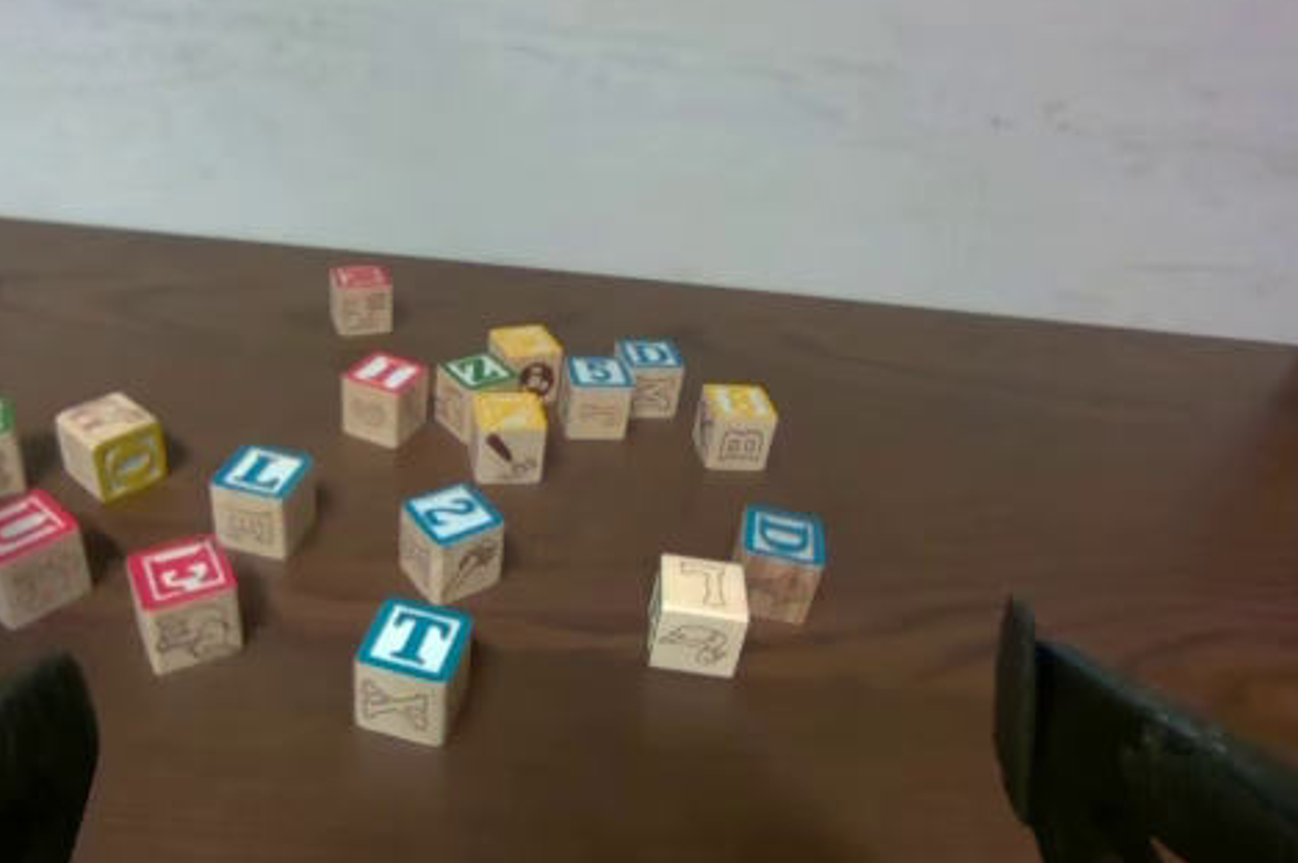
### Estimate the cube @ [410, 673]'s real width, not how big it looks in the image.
around 34 mm

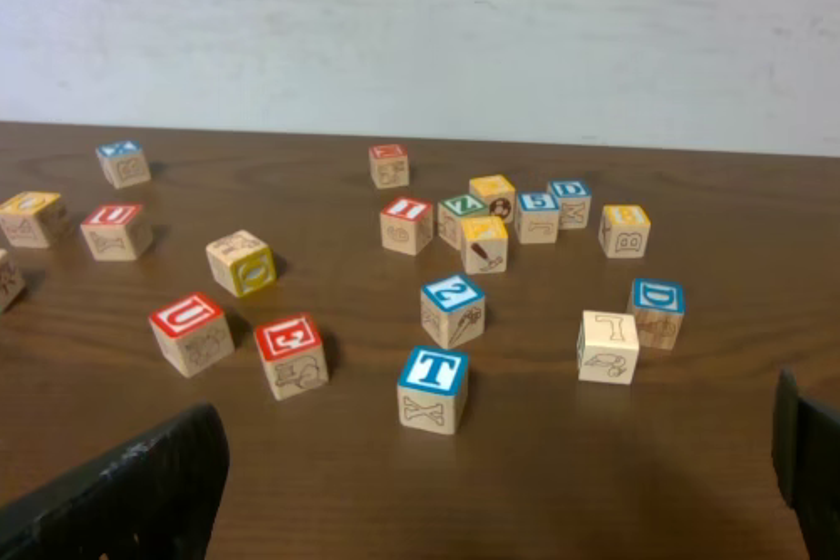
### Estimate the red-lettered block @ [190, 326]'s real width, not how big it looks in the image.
around 39 mm

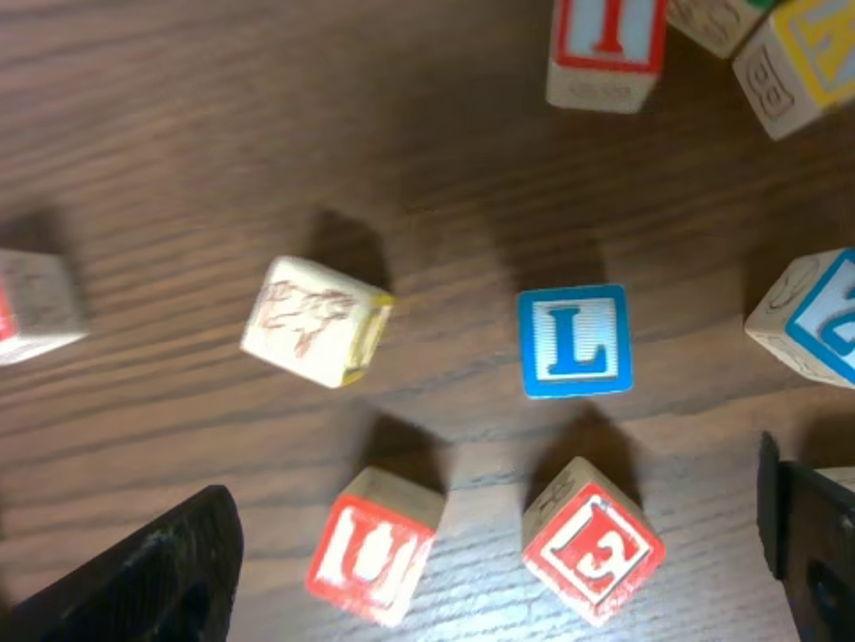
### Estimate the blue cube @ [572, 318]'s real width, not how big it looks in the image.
around 30 mm

